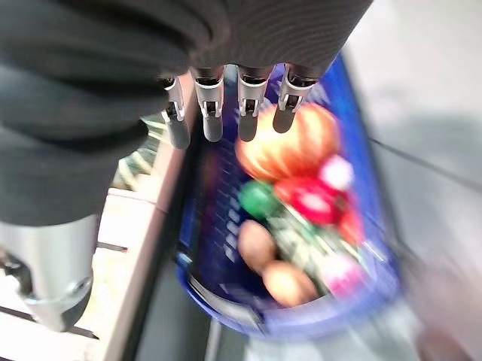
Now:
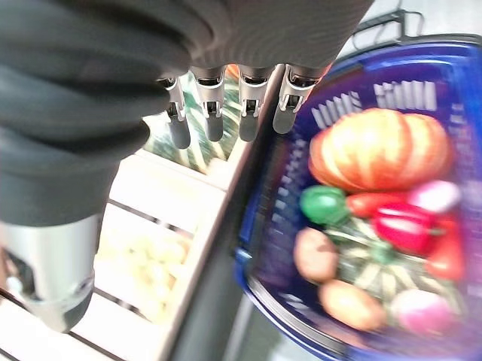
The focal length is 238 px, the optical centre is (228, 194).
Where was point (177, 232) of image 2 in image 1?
[122, 251]
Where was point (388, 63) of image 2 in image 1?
hidden
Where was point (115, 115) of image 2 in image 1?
on the gripper
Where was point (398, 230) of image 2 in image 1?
[315, 208]
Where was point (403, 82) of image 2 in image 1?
hidden
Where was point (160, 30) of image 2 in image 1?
on the gripper
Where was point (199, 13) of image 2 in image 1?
on the gripper
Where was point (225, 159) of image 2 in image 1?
[150, 174]
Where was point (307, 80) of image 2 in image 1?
on the gripper
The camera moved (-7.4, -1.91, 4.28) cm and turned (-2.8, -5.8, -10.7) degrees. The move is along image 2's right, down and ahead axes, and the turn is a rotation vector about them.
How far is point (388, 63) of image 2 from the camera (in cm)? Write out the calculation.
Same point in image 1: hidden, so can't triangulate
Estimated depth ≈ 43.0 cm
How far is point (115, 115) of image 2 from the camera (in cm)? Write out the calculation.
Same point in image 1: it moves with the camera, so can't triangulate
Estimated depth ≈ 5.3 cm
